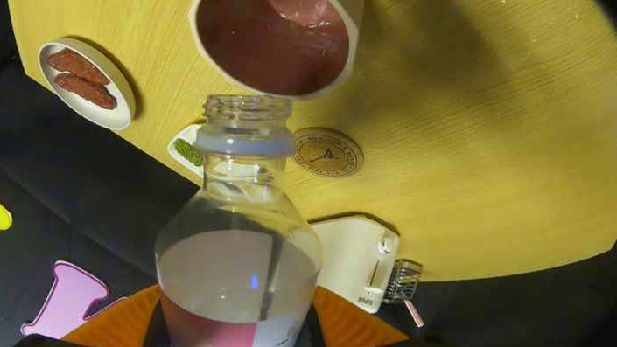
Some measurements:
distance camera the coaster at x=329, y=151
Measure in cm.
Approx. 33.3cm

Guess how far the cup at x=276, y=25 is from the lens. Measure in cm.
Approx. 18.9cm

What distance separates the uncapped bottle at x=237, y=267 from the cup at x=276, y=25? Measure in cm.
Approx. 19.4cm

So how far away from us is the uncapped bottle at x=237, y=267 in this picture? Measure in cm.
Approx. 7.8cm

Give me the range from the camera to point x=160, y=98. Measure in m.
Approx. 0.348m

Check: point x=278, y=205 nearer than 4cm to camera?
Nope

